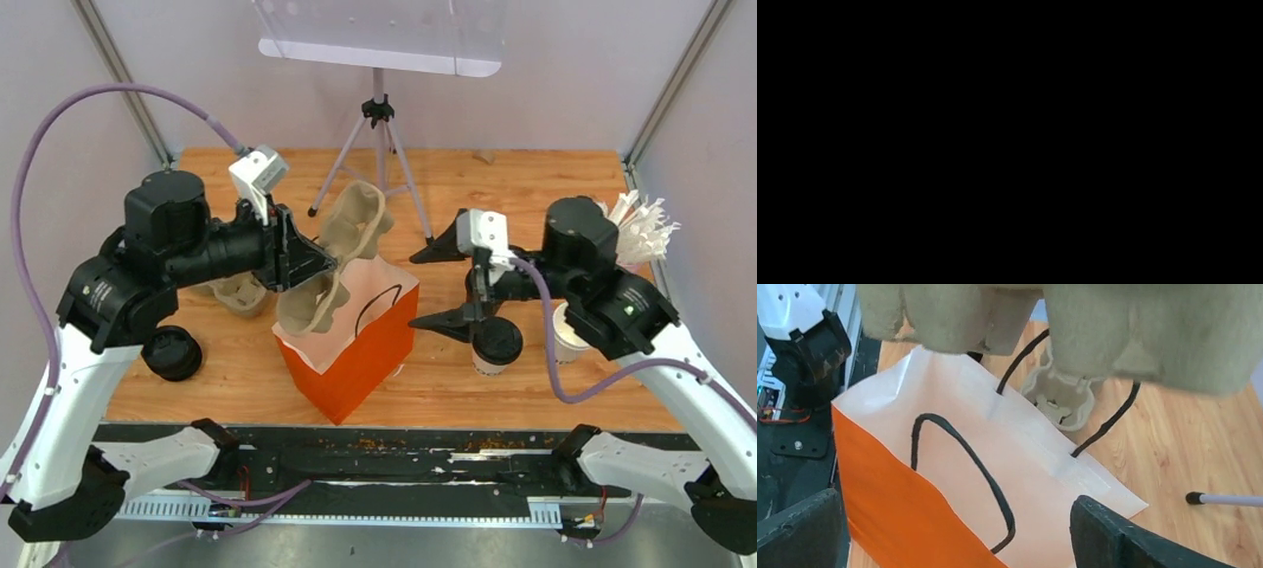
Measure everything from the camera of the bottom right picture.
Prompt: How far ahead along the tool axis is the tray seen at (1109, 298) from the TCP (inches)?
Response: Around 1.7 in forward.

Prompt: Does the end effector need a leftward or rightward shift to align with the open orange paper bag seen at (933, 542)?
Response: Hmm, left.

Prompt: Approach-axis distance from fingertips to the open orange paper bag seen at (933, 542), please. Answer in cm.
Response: Estimated 6.6 cm.

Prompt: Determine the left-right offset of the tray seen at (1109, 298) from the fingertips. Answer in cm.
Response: Probably 5.0 cm to the right.

